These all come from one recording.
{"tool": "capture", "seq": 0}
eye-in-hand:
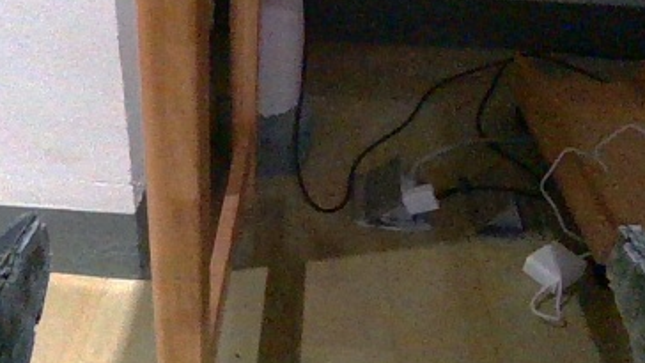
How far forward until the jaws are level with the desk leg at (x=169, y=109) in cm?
28.7 cm
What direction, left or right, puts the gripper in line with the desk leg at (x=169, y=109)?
left
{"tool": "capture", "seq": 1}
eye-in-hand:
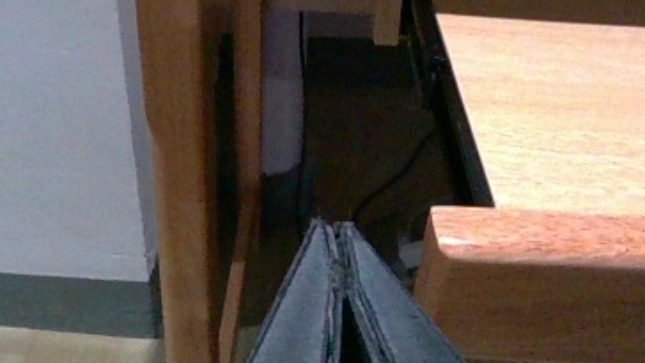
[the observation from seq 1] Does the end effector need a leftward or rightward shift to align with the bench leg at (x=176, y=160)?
left
